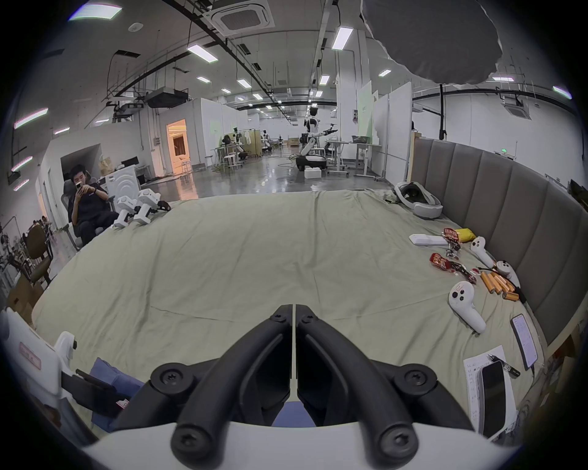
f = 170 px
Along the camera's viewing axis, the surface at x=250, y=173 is 427.1 centimetres out.
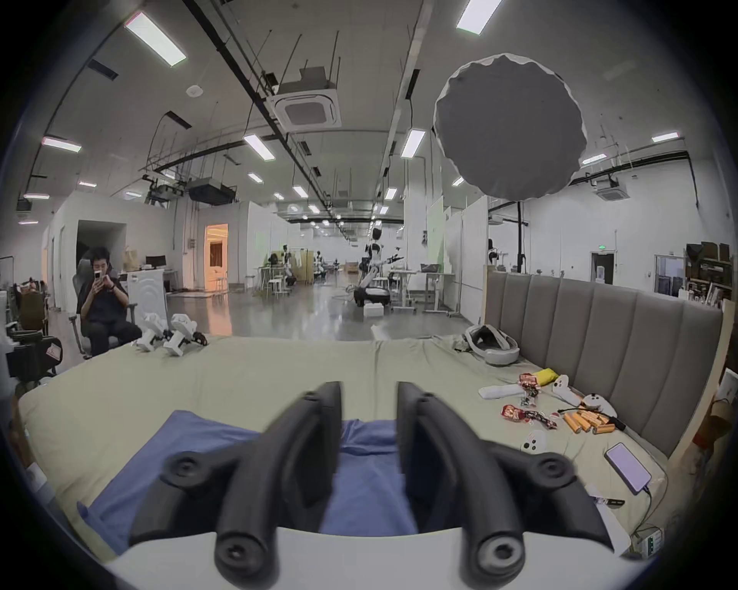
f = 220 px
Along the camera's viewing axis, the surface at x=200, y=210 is 587.3 centimetres out.
